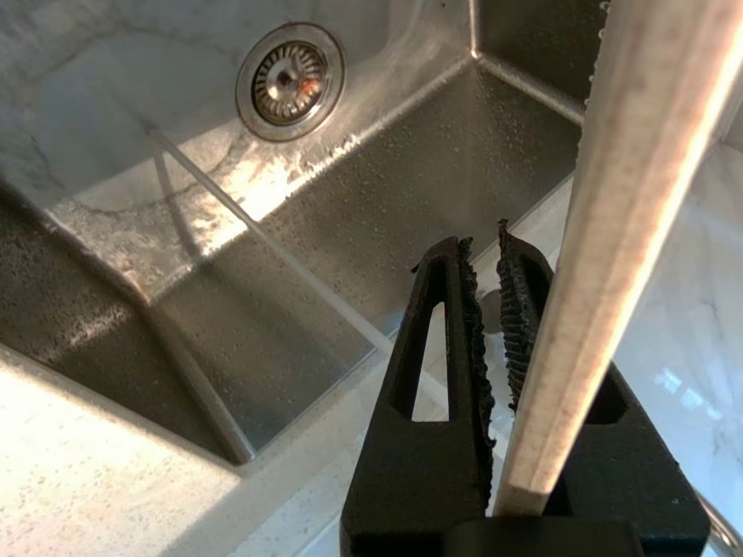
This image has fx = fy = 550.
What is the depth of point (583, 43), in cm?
54.6
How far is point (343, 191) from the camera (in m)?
0.588
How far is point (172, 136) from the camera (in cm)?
46.0
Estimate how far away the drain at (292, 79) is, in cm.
51.0
